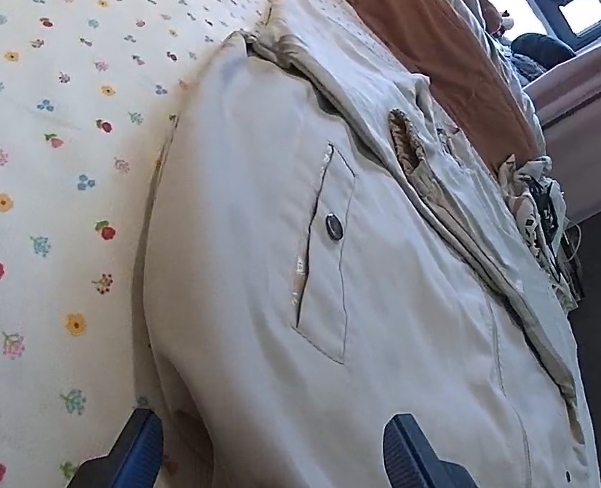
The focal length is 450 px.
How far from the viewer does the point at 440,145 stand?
2.160 feet

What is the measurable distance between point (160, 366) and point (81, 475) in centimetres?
4.3

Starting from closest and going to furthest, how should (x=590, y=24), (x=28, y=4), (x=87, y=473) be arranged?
(x=87, y=473)
(x=28, y=4)
(x=590, y=24)

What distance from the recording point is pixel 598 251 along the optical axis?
1765mm

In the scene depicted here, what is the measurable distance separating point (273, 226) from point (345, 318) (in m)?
0.051

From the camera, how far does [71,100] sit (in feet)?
0.500

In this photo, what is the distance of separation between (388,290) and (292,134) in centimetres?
10.4

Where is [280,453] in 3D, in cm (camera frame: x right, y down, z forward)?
(-0.4, 4.9, 9.7)

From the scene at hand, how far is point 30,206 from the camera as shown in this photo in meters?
0.117

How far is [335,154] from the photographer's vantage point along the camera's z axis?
0.283 m

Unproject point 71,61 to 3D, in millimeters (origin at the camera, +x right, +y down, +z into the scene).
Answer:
(-96, -82, 163)

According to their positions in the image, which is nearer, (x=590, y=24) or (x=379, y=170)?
(x=379, y=170)

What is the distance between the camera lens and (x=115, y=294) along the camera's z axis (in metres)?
0.127

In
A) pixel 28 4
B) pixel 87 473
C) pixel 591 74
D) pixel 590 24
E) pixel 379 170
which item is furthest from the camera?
pixel 590 24

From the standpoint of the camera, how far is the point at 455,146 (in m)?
0.711

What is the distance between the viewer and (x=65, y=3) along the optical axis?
178 millimetres

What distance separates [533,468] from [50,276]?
0.350m

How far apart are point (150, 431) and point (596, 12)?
9.653 feet

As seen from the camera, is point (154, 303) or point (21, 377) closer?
point (21, 377)

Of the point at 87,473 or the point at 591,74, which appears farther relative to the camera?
the point at 591,74

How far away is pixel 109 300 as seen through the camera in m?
0.124

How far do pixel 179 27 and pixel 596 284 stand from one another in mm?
2043

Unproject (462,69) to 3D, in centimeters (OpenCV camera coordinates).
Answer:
(35.3, -38.7, 87.8)
